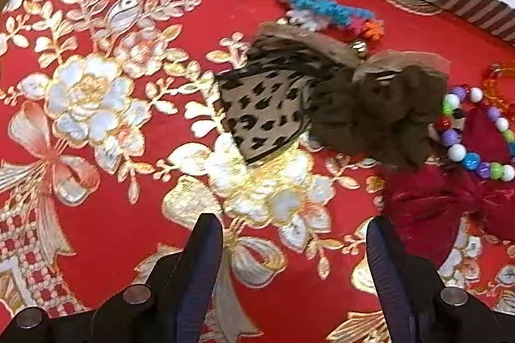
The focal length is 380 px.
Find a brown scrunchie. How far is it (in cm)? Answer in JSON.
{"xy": [380, 116], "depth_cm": 16.4}
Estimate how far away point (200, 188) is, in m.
0.181
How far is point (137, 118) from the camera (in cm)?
18.3
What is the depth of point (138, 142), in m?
0.180
